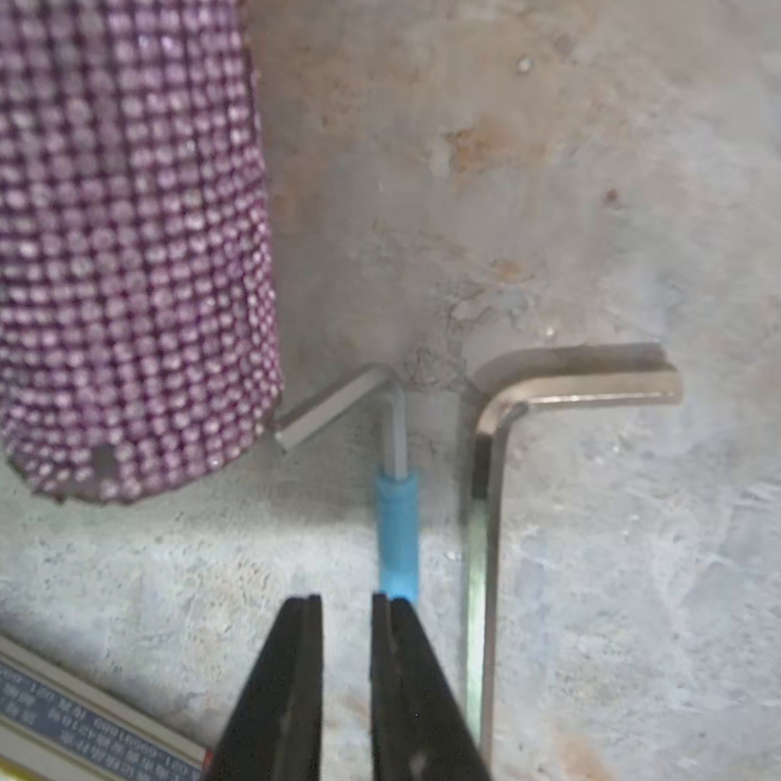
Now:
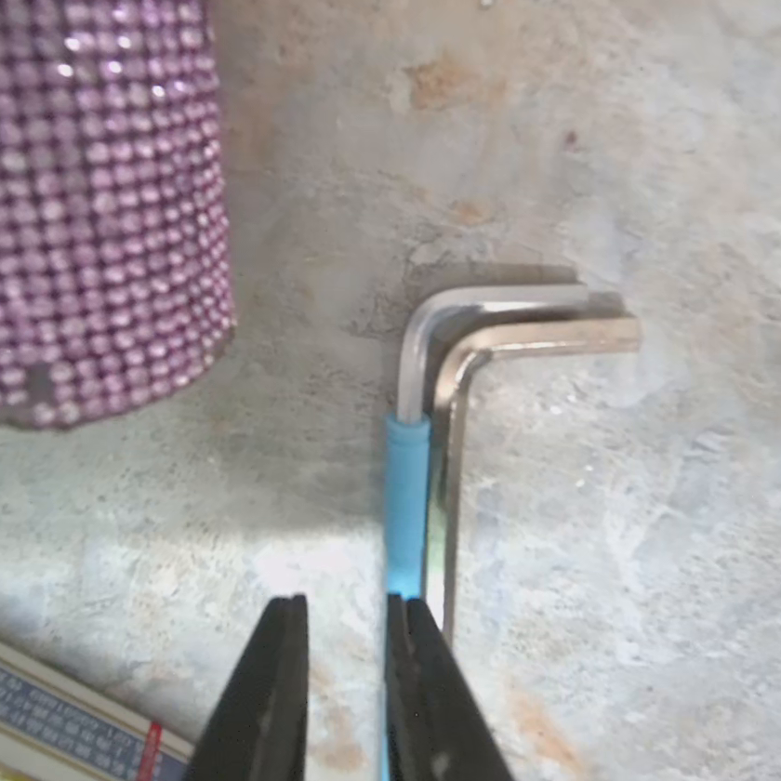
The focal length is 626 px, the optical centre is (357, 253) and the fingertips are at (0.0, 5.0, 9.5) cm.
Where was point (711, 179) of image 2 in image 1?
[758, 233]
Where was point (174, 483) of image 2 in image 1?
[225, 526]
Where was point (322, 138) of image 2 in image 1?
[364, 202]
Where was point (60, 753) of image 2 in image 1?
out of view
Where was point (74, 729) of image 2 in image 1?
[135, 757]
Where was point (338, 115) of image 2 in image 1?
[380, 180]
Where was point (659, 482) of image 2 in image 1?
[709, 531]
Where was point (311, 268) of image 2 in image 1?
[355, 324]
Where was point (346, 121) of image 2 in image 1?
[387, 185]
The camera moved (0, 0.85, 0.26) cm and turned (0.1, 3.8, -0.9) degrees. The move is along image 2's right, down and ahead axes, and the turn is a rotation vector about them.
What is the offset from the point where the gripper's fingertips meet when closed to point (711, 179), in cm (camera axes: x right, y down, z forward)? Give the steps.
Match in image 1: (758, 233)
Lens distortion: small
Corrected for the turn = (758, 233) rotated by (-0.1, -3.8, 0.9) degrees = (702, 241)
Shift in y = 241 − 179 = 62 px
Pixels from centre = 241 − 253 = -12 px
Depth = (focal length × move down − pixels from centre × move ahead) ÷ shift = (626 × 0.85 − (-12) × 0.26) ÷ 62 = (532.1 − (-3.12)) ÷ 62 = 535.22 ÷ 62 = 8.6 cm
Right of the camera = (x − centre x) × depth ÷ focal length = (711 − 357) × 8.6 ÷ 626 = 4.9 cm
Down from the camera = (y − centre y) × depth ÷ focal length = (179 − 253) × 8.6 ÷ 626 = -1.0 cm
Offset = (right, down, depth) − fingertips = (4.9, -1.0, 8.6) − (0.0, 5.0, 9.5) = (4.9, -6.0, -0.9) cm
Between the fingers? no
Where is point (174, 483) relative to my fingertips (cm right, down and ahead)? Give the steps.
Match in image 1: (225, 526)
Lens distortion: small
Corrected for the turn = (225, 526) rotated by (-0.1, -3.8, 0.9) degrees = (176, 529)
Shift in y = 529 − 483 = 46 px
Pixels from centre = 529 − 253 = 276 px
Depth = (focal length × move down − pixels from centre × move ahead) ÷ shift = (626 × 0.85 − 276 × 0.26) ÷ 46 = (532.1 − 71.76) ÷ 46 = 460.34 ÷ 46 = 10.0 cm
Right of the camera ≈ -2.9 cm
Down from the camera ≈ 3.4 cm
Offset = (right, down, depth) − fingertips = (-2.9, 3.4, 10.0) − (0.0, 5.0, 9.5) = (-2.9, -1.6, 0.5) cm
Between the fingers? maybe
